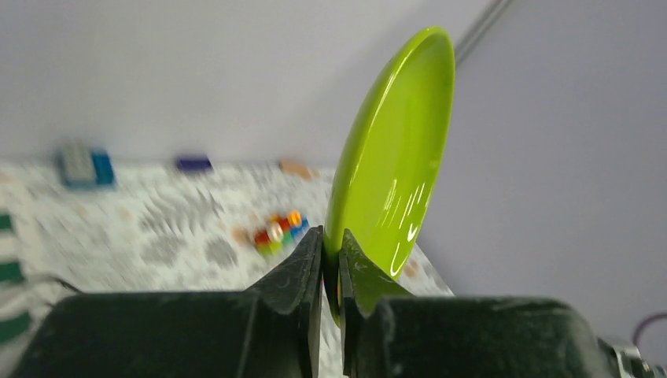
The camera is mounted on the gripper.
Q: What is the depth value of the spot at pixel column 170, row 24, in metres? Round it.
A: 0.46 metres
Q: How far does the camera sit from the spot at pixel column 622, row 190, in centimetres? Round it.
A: 66 centimetres
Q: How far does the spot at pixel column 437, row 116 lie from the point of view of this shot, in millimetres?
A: 203 millimetres
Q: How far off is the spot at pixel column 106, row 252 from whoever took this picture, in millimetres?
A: 474 millimetres
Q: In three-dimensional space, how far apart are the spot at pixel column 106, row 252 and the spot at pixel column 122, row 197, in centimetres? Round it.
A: 11 centimetres
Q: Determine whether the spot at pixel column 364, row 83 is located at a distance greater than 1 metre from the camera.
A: No
